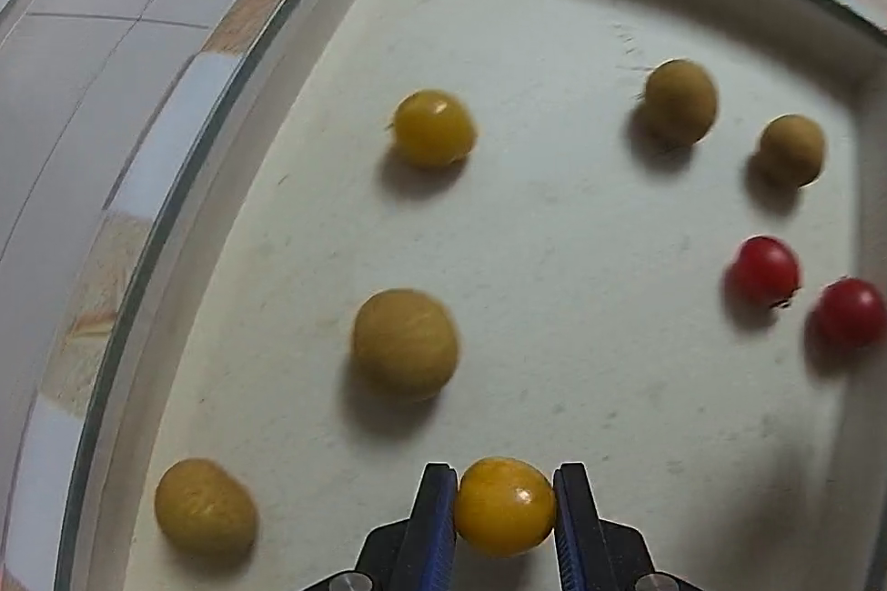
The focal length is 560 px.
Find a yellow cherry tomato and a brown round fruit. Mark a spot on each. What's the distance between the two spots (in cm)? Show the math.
Yellow cherry tomato: pixel (432, 124), depth ~ 14.4 cm
Brown round fruit: pixel (401, 345), depth ~ 12.6 cm
Difference in the image plane ~ 6.0 cm
Depth difference = 14.4 - 12.6 = 1.8 cm
Distance = sqrt(difference in the image plane**2 + depth difference**2) = sqrt(6.0**2 + 1.8**2) = 6.3 cm
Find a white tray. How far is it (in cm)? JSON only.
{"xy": [573, 251], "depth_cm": 15.9}
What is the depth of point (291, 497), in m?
0.139
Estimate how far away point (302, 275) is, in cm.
15.1
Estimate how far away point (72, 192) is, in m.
0.719
